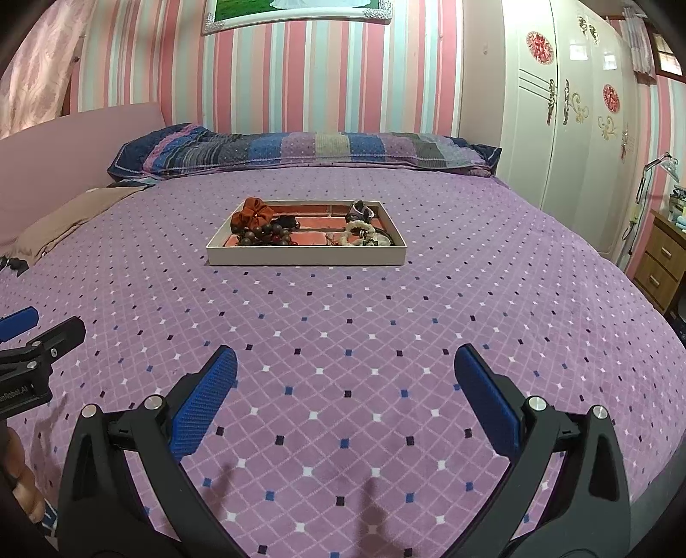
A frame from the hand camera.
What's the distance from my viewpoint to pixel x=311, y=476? Approximately 15.9 cm.
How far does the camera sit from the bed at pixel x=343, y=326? Approximately 30.4 cm.
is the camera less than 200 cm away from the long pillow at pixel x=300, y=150 Yep.
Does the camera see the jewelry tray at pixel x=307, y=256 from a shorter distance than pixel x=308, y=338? Nope.
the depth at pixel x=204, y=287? Approximately 35.7 cm.
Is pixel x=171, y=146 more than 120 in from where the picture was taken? Nope.
